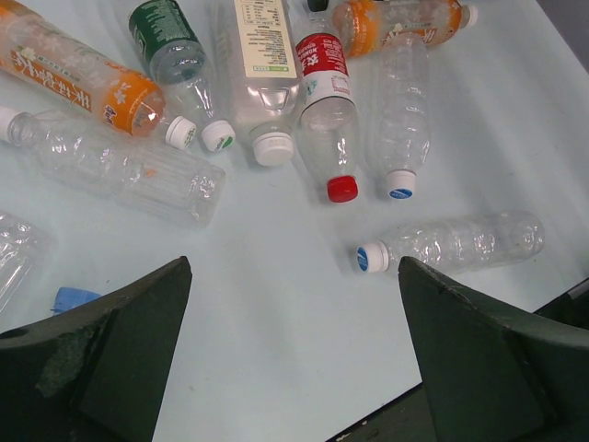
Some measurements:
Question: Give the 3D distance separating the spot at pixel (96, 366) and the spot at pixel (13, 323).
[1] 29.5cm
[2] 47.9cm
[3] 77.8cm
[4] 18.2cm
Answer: [1]

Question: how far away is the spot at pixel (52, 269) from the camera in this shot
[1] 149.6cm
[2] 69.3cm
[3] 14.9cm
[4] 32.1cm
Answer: [4]

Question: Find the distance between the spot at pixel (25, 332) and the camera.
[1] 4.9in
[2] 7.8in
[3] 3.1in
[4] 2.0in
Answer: [3]

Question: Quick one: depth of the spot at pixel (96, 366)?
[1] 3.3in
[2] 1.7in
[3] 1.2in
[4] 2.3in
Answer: [1]

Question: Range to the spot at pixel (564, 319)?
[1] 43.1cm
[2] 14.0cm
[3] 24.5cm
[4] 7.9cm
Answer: [1]

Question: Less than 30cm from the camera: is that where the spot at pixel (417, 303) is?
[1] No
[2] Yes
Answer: [2]

